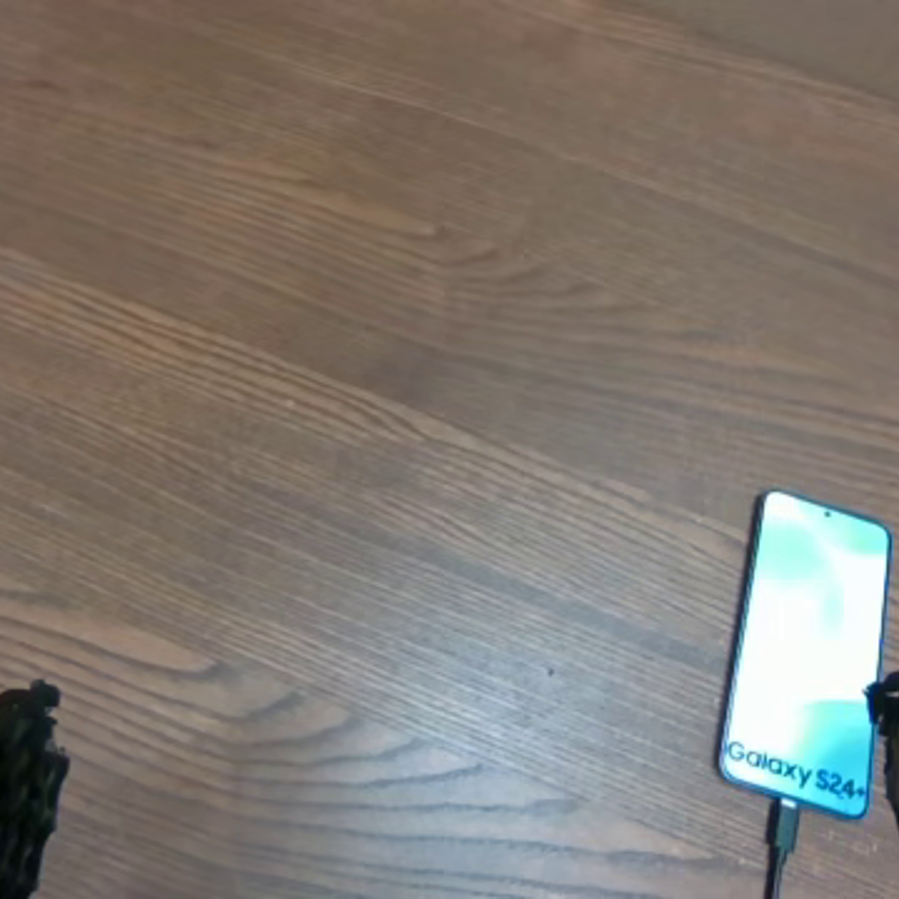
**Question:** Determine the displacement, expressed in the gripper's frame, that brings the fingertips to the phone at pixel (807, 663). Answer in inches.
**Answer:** Right 7.3 in, then down 8.2 in, then forward 10.1 in

